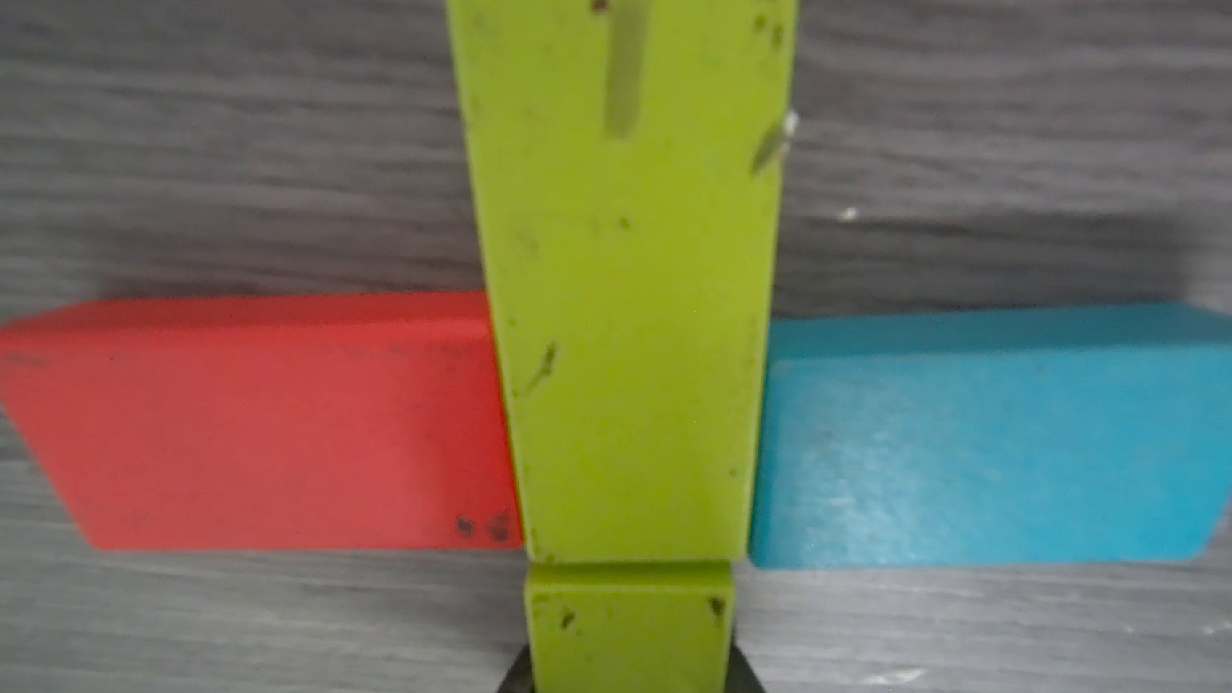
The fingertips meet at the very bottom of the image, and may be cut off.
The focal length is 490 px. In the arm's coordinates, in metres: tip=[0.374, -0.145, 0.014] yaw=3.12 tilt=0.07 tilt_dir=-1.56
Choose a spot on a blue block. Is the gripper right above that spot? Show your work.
Blue block: at (1005, 441)
Where the gripper would land: (620, 677)
Offset right in the image ≈ 0.046 m
Offset up in the image ≈ 0.057 m
Image right, in the arm's axes = (cos(yaw), sin(yaw)) = (cos(3.12), sin(3.12)) = (-1.000, 0.022)
Image up, in the arm's axes = (-sin(yaw), cos(yaw)) = (-0.022, -1.000)
Move = offset right × image right + offset up × image up = 0.046 × (-1.000, 0.022) + 0.057 × (-0.022, -1.000) = (-0.047, -0.056) m
New position = tip + move = (0.374, -0.145) + (-0.047, -0.056) = (0.327, -0.201) m
Distance to move = √((-0.047)² + (-0.056)²) = 0.073 m
Lined up (within 0.02 m)? 0.073 ≥ 0.02, so no
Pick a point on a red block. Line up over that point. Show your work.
Red block: at (250, 426)
Where the gripper would land: (620, 677)
Offset right in the image ≈ -0.044 m
Offset up in the image ≈ 0.058 m
Image right, in the arm's axes = (cos(yaw), sin(yaw)) = (cos(3.12), sin(3.12)) = (-1.000, 0.022)
Image up, in the arm's axes = (-sin(yaw), cos(yaw)) = (-0.022, -1.000)
Move = offset right × image right + offset up × image up = -0.044 × (-1.000, 0.022) + 0.058 × (-0.022, -1.000) = (0.043, -0.059) m
New position = tip + move = (0.374, -0.145) + (0.043, -0.059) = (0.417, -0.204) m
Distance to move = √(0.043² + (-0.059)²) = 0.073 m
Already lined up (within 0.02 m)? 0.073 ≥ 0.02, so no
